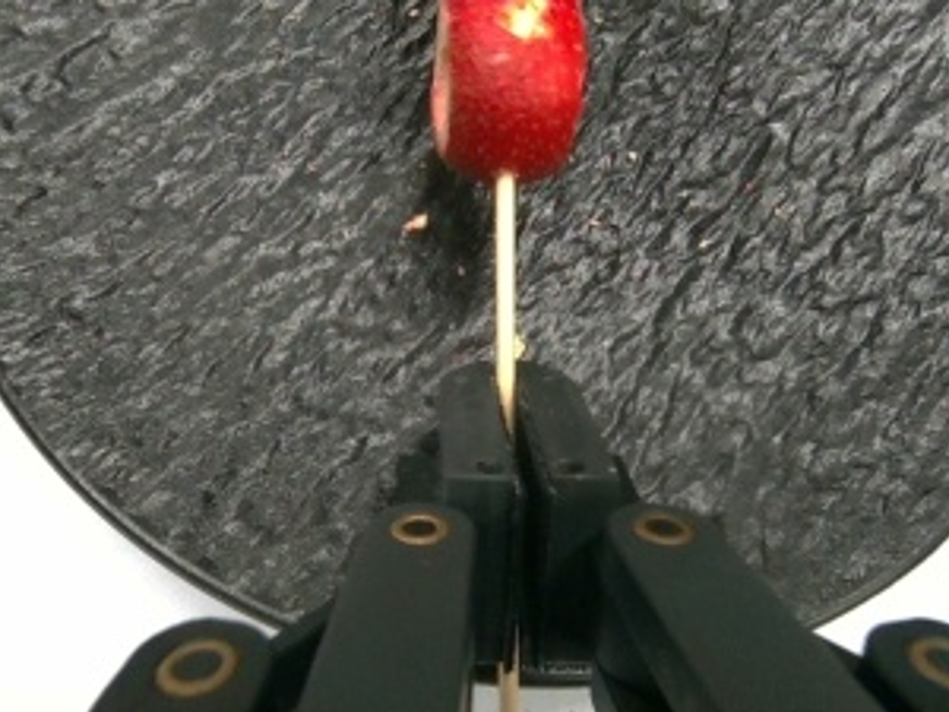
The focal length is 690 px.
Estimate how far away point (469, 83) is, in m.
0.087
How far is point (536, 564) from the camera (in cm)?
7.9
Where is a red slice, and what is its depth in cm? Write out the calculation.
Location: (507, 90)
Opposite edges: (434, 91), (580, 91)
Span in the image = 580 - 434 = 146 px
Actual span ≈ 1.9 cm
Depth = focal length · actual span / span in the image = 690 · 1.9 / 146 = 9.0 cm
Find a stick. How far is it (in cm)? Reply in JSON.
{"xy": [507, 197], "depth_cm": 9.4}
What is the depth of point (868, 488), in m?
0.111
